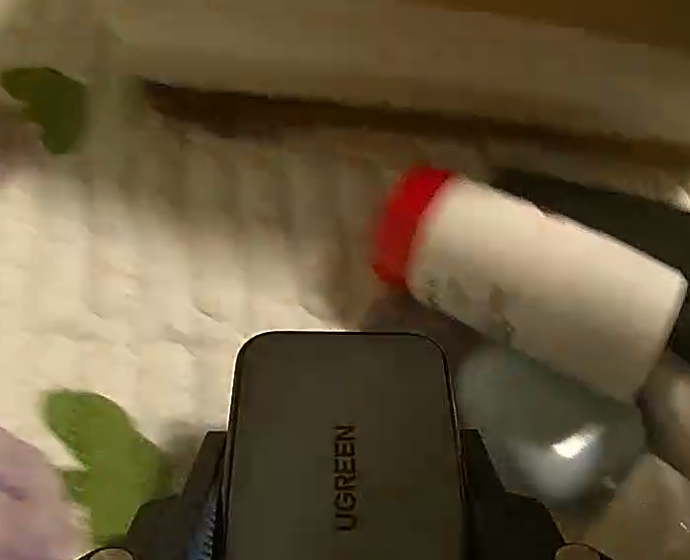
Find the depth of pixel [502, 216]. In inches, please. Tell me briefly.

The camera sees pixel [502, 216] at a depth of 6 in.

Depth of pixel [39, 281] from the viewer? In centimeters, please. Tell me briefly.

Pixel [39, 281] lies at roughly 15 cm from the camera.

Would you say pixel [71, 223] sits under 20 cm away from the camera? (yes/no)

Yes.

